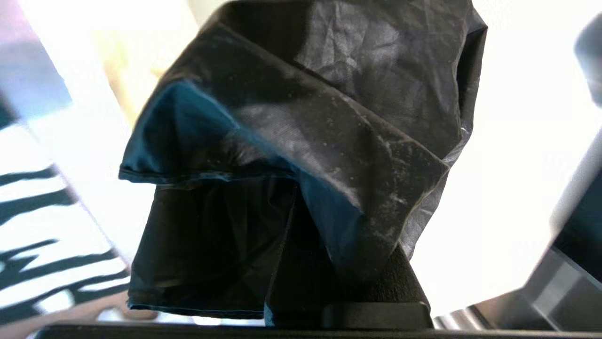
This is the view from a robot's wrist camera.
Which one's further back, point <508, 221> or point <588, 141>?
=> point <508, 221>
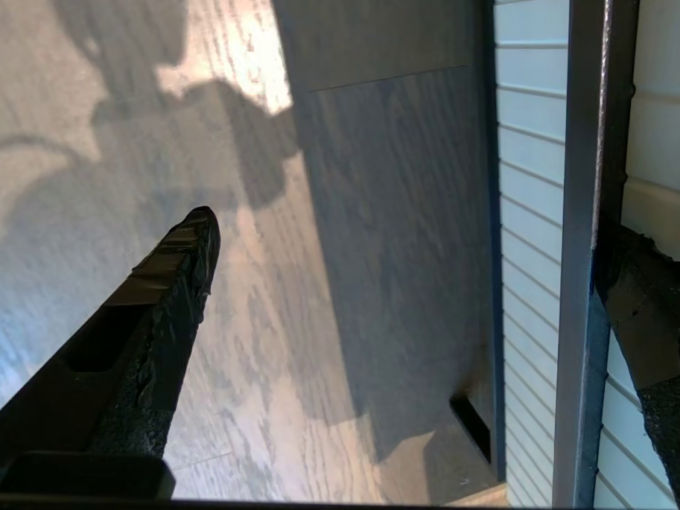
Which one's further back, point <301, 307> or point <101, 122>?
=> point <301, 307>
